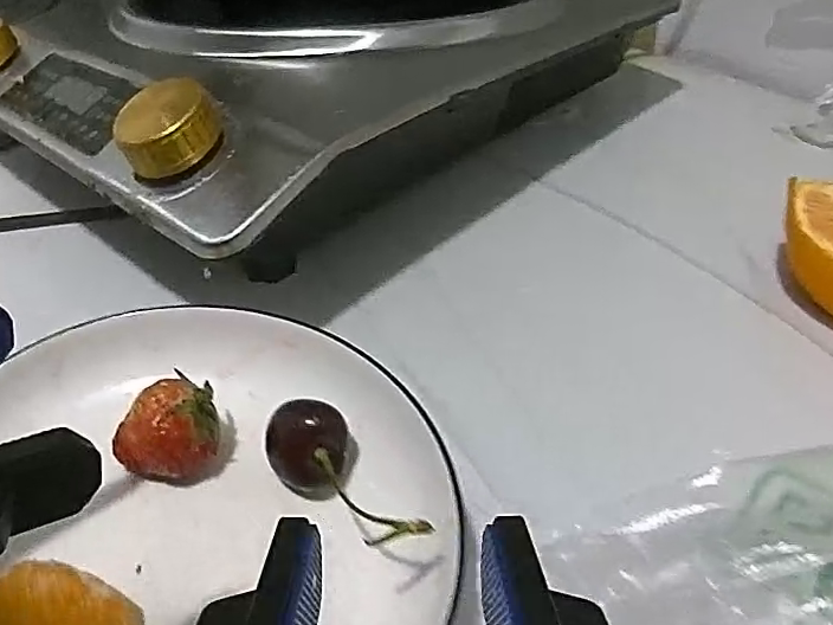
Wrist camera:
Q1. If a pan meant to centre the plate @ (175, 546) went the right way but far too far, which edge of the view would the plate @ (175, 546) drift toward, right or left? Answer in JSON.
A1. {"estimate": "right"}

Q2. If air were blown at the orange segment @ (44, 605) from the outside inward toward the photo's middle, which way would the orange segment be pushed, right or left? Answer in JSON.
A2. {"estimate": "right"}

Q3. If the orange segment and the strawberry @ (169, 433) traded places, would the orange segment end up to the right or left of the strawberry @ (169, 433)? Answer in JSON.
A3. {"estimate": "right"}

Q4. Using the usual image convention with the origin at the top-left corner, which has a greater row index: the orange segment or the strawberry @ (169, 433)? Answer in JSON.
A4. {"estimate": "the orange segment"}

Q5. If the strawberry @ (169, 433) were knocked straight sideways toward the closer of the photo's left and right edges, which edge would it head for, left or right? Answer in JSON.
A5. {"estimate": "left"}

